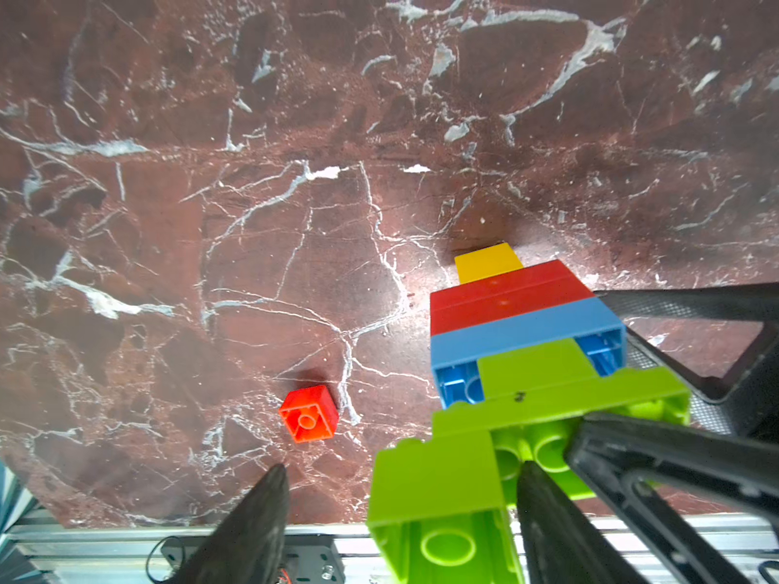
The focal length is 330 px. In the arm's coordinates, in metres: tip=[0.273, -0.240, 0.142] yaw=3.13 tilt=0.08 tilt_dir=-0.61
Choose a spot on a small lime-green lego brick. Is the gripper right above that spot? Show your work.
Small lime-green lego brick: pixel (438, 524)
Spot straight below the gripper: (404, 476)
Gap right in the picture ~ 0.009 m
Gap up in the picture ~ 0.006 m, ignoring height (the point only appears below the landing spot because of the viewpoint)
Picture right, in the arm's axes = (cos(yaw), sin(yaw)) = (cos(3.13), sin(3.13)) = (-1.000, 0.012)
Picture up, in the arm's axes = (-sin(yaw), cos(yaw)) = (-0.012, -1.000)
Move = gap right * picture right + gap up * picture up = 0.009 * (-1.000, 0.012) + 0.006 * (-0.012, -1.000) = (-0.009, -0.006) m
Target = tip + move = (0.273, -0.240) + (-0.009, -0.006) = (0.264, -0.246) m
Distance to move = sqrt((-0.009)**2 + (-0.006)**2) = 0.011 m
Lined up (within 0.02 m)? 0.011 < 0.02, so yes
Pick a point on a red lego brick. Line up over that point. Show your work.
Red lego brick: pixel (308, 408)
Spot straight below the gripper: (404, 476)
Gap right in the picture ~ -0.078 m
Gap up in the picture ~ -0.089 m, ignoring height (the point only appears above the landing spot because of the viewpoint)
Picture right, in the arm's axes = (cos(yaw), sin(yaw)) = (cos(3.13), sin(3.13)) = (-1.000, 0.012)
Picture up, in the arm's axes = (-sin(yaw), cos(yaw)) = (-0.012, -1.000)
Move = gap right * picture right + gap up * picture up = -0.078 * (-1.000, 0.012) + (-0.089) * (-0.012, -1.000) = (0.079, 0.088) m
Target = tip + move = (0.273, -0.240) + (0.079, 0.088) = (0.352, -0.152) m
Distance to move = sqrt(0.079**2 + 0.088**2) = 0.118 m
Lined up before the move (within 0.02 m)? 0.118 >= 0.02, so no
